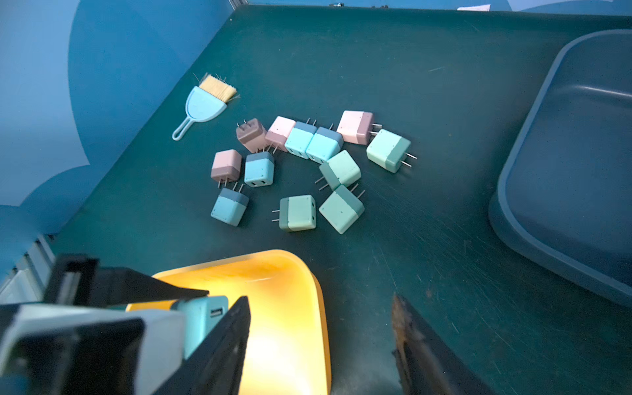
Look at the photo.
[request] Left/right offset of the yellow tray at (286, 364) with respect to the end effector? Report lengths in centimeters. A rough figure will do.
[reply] 3 centimeters left
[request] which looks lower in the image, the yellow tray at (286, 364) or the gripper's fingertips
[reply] the yellow tray at (286, 364)
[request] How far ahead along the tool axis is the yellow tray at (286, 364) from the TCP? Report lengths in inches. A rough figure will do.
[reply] 3 inches
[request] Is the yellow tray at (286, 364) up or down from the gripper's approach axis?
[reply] down
